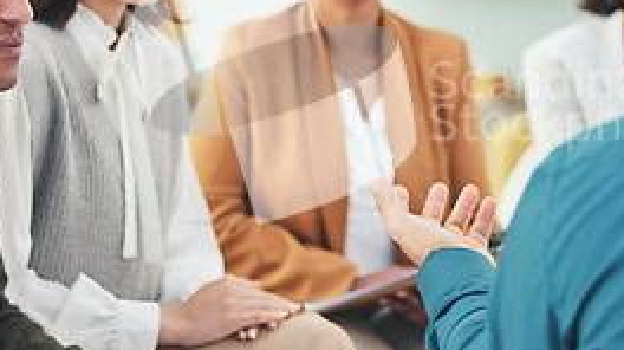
need width of the mustard blazer
Somewhere near 0.41 metres.

